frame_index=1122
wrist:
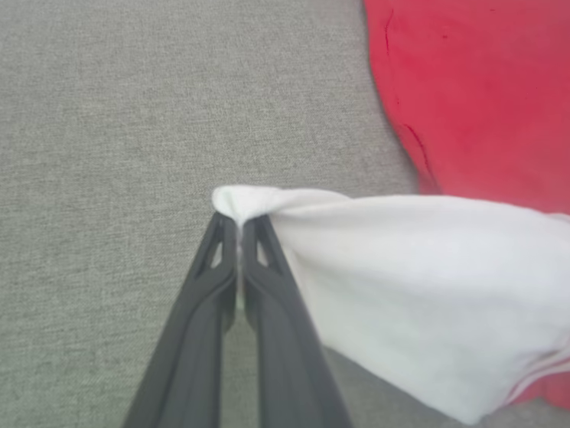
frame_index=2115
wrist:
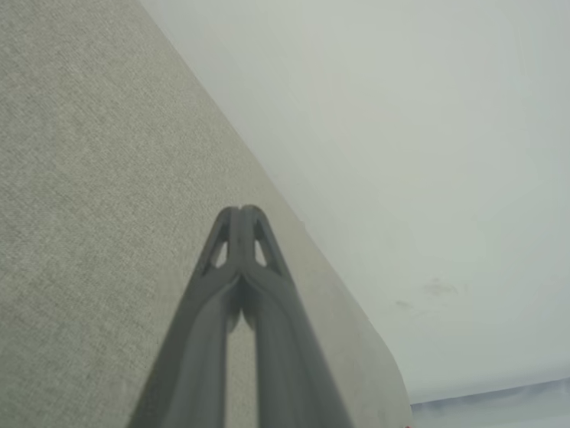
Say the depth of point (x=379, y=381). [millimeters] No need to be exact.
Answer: 524 mm
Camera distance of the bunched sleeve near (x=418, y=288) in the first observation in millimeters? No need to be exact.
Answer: 102 mm
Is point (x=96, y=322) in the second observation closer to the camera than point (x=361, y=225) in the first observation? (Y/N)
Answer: N
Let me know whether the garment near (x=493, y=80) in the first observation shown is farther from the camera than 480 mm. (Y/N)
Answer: N
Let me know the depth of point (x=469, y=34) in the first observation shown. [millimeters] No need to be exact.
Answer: 250 mm
